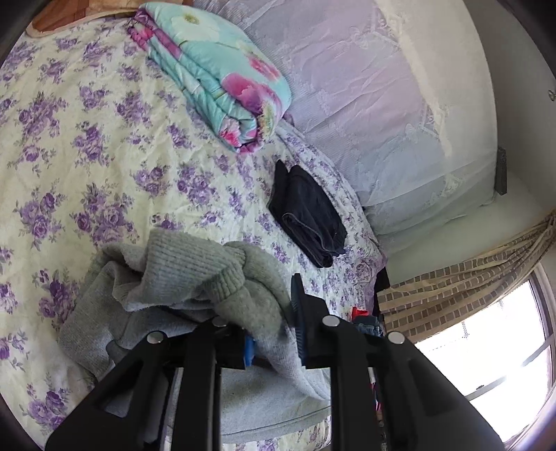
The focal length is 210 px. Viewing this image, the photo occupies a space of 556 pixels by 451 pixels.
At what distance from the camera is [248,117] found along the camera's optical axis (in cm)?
37.2

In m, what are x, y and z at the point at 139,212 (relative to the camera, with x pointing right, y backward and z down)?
(-0.149, -0.201, -0.018)

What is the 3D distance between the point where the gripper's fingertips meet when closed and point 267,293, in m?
0.031

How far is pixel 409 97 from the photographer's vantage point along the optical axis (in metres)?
0.606

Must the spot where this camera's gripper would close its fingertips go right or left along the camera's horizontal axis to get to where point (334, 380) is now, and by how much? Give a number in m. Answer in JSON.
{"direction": "right", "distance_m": 0.019}

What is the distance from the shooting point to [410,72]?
53.1 cm

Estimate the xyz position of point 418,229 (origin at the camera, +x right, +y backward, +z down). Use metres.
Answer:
(0.859, -1.070, 0.007)

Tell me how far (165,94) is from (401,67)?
804mm

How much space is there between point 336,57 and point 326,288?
79.1 centimetres

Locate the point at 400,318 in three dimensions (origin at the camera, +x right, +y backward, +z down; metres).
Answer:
(0.685, -0.944, 0.490)

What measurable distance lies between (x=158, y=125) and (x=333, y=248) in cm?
52.5

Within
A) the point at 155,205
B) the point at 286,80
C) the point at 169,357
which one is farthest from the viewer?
the point at 286,80

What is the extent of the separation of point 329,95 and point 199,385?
844mm

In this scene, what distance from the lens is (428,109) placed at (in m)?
0.620

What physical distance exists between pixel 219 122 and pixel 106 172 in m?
0.251

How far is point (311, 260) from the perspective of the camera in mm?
606

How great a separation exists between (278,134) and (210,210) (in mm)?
513

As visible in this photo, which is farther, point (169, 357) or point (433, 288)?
point (433, 288)

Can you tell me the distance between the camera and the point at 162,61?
0.907 ft

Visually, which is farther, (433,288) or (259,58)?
(433,288)

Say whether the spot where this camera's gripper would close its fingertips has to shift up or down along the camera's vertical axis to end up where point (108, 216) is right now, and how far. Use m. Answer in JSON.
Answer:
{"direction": "up", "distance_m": 0.047}

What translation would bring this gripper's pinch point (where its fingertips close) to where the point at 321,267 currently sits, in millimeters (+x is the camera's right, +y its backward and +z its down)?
(147, -531, 90)

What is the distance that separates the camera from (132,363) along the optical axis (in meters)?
0.049

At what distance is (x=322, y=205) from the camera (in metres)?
0.609

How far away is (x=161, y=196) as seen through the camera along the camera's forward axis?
0.767 ft

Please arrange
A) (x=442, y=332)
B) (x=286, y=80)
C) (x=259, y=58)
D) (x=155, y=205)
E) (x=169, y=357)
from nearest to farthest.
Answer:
(x=169, y=357)
(x=155, y=205)
(x=259, y=58)
(x=286, y=80)
(x=442, y=332)

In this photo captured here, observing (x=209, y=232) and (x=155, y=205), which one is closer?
(x=155, y=205)
